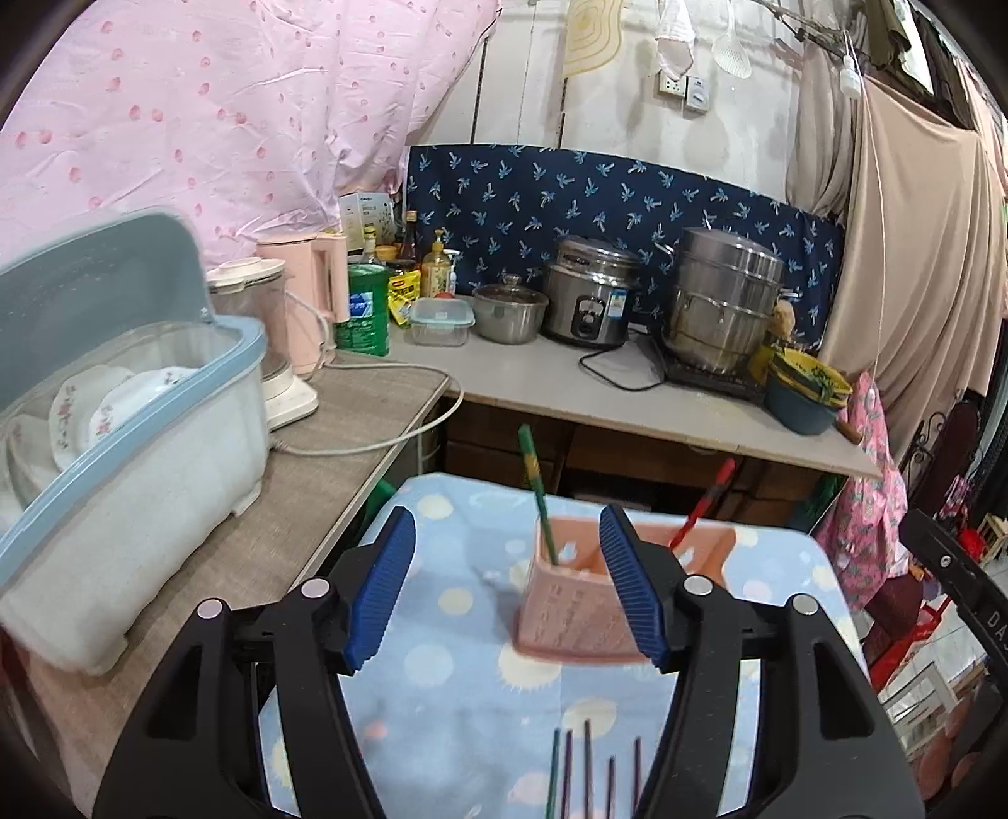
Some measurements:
> Scanning the photo bottom row first and moving up, which gets encountered earlier, the red chopstick at 729,465 or the rice cooker?
The red chopstick
> Suppose a robot drags the red chopstick at 729,465 a little to the right. Relative to the image, is that toward the centre or away from the centre?
Away from the centre
> Suppose the photo is turned upside down. Does the rice cooker end up nearer the top than the red chopstick at 729,465?
No
> In a mirror-image copy of the picture, is the red chopstick at 729,465 farther left than the green chopstick at 551,547?
Yes
